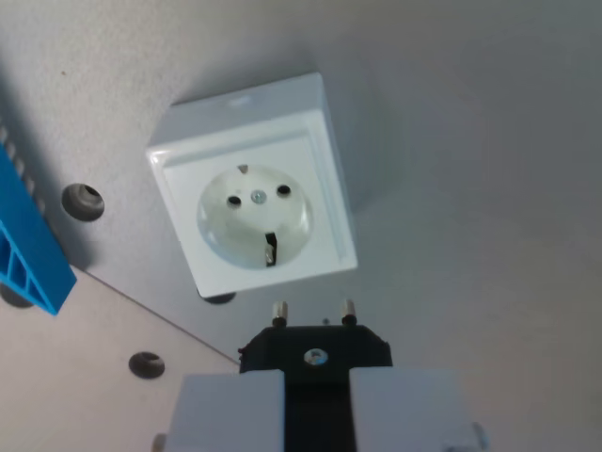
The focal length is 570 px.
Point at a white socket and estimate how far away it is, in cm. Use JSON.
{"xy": [245, 160], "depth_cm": 18.7}
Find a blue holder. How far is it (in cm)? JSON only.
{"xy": [34, 266], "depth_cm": 23.4}
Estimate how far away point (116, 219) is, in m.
0.256
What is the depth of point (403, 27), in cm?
21.6
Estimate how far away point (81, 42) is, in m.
0.222
